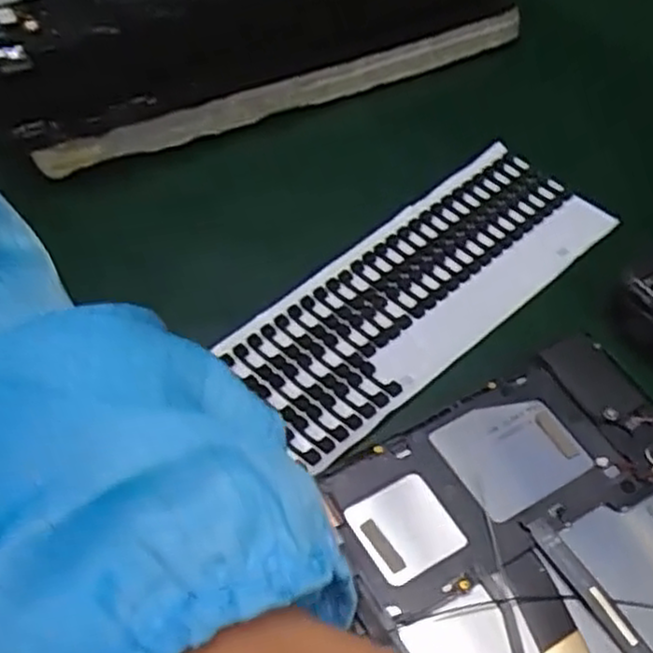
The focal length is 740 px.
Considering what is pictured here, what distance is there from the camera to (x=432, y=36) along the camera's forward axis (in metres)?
0.408

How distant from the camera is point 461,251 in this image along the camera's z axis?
13.13 inches

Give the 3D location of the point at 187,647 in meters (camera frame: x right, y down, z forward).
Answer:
(-0.030, 0.072, 0.162)

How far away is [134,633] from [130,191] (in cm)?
26.3

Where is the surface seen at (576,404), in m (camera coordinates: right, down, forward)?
(0.088, 0.027, 0.248)

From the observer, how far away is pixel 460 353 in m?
0.299

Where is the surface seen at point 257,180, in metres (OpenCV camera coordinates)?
(-0.028, -0.065, 0.409)

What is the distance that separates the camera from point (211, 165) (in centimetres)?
39.9

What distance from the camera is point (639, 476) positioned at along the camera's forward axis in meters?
0.225

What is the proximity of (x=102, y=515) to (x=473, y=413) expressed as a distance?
127 mm

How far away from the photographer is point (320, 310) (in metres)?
0.320

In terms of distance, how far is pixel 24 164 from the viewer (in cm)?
37.6

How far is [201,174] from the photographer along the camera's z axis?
0.399 meters

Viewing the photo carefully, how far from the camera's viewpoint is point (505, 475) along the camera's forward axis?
0.765ft

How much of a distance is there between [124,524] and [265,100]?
0.260 metres
